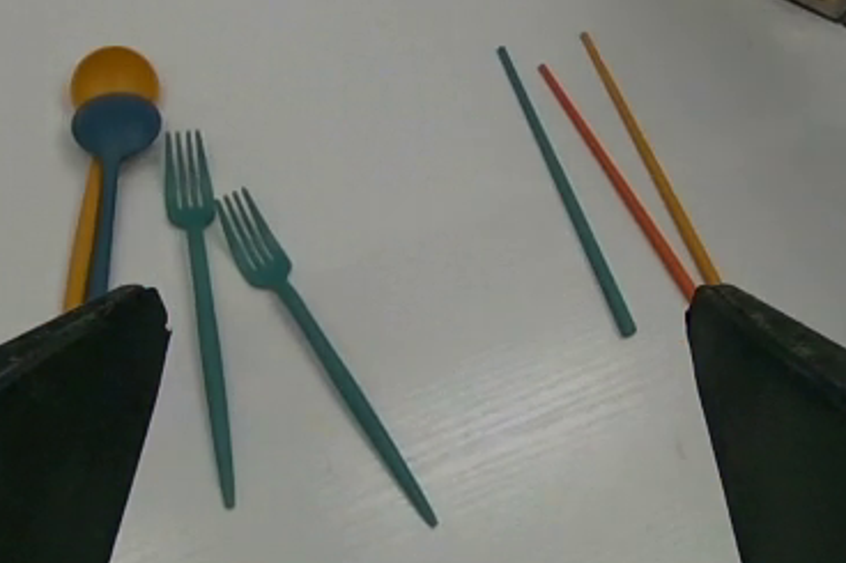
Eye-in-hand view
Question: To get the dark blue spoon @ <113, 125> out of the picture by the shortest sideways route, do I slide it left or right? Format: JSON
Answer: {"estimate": "left"}

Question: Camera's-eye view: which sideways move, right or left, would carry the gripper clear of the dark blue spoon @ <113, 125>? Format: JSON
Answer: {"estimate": "right"}

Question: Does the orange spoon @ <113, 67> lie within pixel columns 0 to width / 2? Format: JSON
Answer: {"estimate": "yes"}

